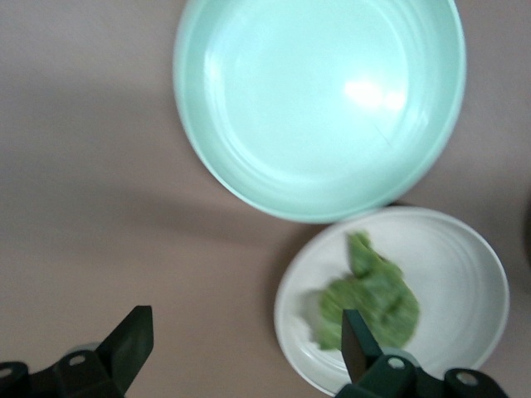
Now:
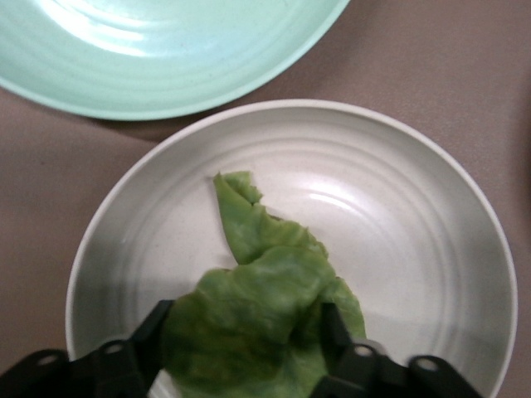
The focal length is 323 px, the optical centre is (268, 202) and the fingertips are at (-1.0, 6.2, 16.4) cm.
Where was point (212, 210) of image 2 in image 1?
[344, 248]
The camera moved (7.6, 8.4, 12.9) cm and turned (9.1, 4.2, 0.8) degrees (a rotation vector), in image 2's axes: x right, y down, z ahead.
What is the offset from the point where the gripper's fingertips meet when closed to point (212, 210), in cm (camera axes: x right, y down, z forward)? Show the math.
Same point in image 1: (344, 248)
Lens distortion: small
With the camera's turn undone = (344, 248) rotated by (-9.1, -4.2, -0.8) degrees = (323, 300)
Parallax in x = 323 - 212 = 111 px
Pixels from centre = 323 - 268 = 55 px
Depth = (focal length * move right - pixels from centre * move ahead) / parallax = (323 * 7.6 - 55 * 12.9) / 111 = (2454.8 - 709.5) / 111 = 1745.3 / 111 = 15.7 cm
Right of the camera = (x - centre x) * depth / focal length = (212 - 268) * 15.7 / 323 = -2.7 cm
Down from the camera = (y - centre y) * depth / focal length = (210 - 202) * 15.7 / 323 = 0.4 cm
From the fingertips = (right, down, depth) - fingertips = (-2.7, 0.4, 15.7) - (-1.0, 6.2, 16.4) = (-1.7, -5.8, -0.7) cm
Between the fingers? no
